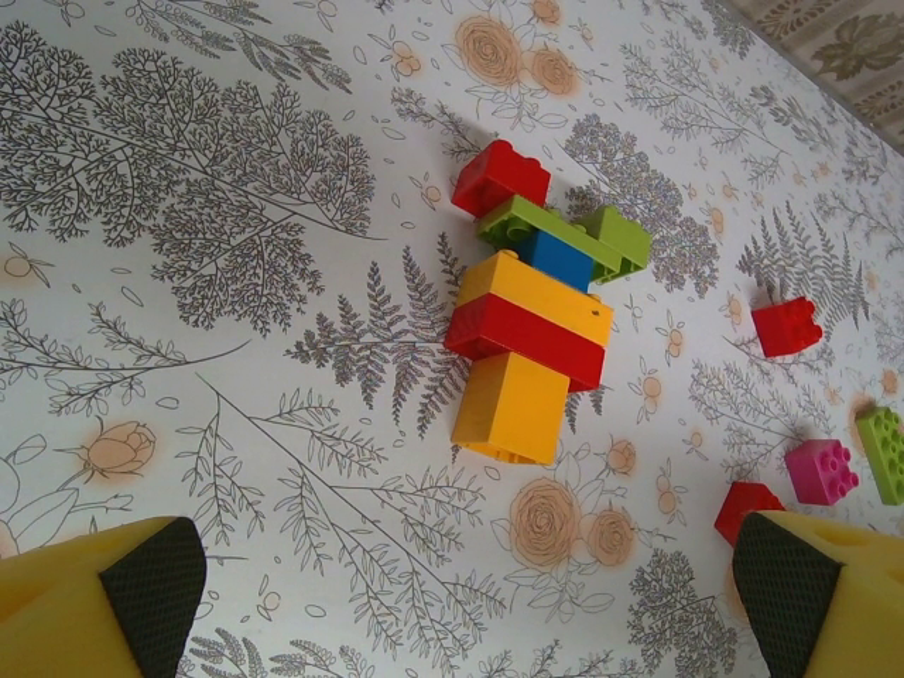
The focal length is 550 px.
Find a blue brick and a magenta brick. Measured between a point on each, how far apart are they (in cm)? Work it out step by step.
Blue brick: at (541, 250), depth ≈ 23.9 cm
Magenta brick: at (821, 472), depth ≈ 32.8 cm
Difference in the image plane ≈ 21.8 cm
Depth difference = 32.8 - 23.9 = 8.9 cm
Straight-line distance = √(difference in the image plane² + depth difference²) = √(21.8² + 8.9²) = 23.5 cm
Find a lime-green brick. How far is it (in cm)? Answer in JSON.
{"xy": [883, 444], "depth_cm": 38.6}
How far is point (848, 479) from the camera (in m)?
0.333
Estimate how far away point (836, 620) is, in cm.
7.0
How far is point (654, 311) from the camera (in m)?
0.311
